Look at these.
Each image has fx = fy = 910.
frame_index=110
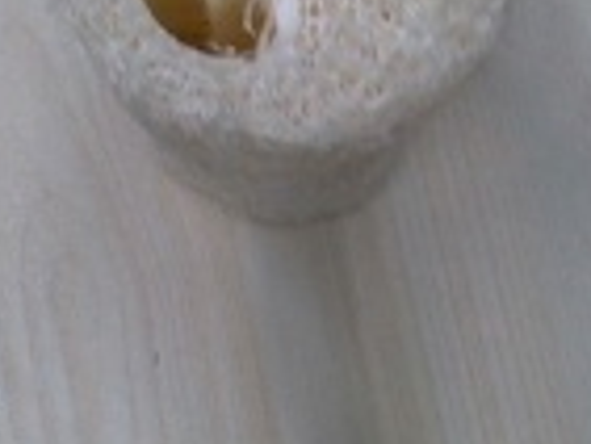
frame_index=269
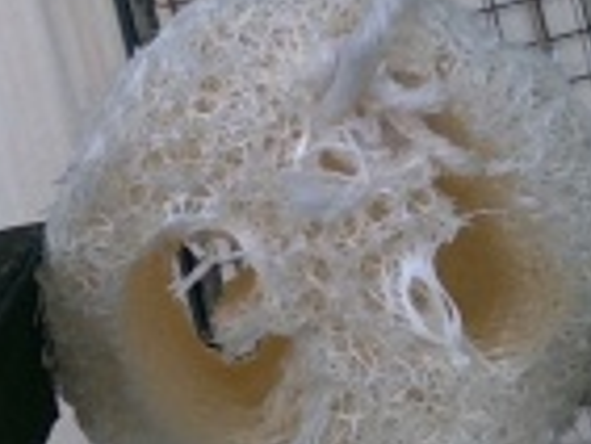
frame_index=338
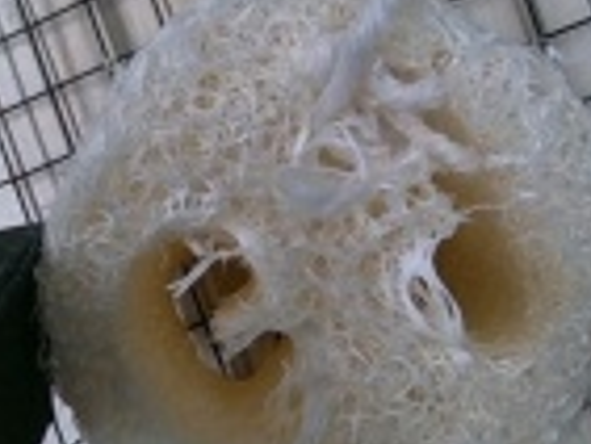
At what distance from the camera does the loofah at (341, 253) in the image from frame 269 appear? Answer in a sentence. By my estimate, the loofah at (341, 253) in the image from frame 269 is 7.5 centimetres from the camera.
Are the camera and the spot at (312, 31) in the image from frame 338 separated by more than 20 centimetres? no
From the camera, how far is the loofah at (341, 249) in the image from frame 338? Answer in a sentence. The depth of the loofah at (341, 249) in the image from frame 338 is 7.5 centimetres.
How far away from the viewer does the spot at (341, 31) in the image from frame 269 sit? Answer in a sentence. Along the camera's viewing axis, the spot at (341, 31) in the image from frame 269 is 7.3 centimetres out.
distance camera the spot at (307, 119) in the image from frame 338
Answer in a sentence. The camera's distance to the spot at (307, 119) in the image from frame 338 comes out to 7.3 centimetres.
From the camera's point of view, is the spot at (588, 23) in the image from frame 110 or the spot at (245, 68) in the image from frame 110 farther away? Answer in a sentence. For the spot at (245, 68) in the image from frame 110 versus the spot at (588, 23) in the image from frame 110, the deeper object is the spot at (588, 23) in the image from frame 110.
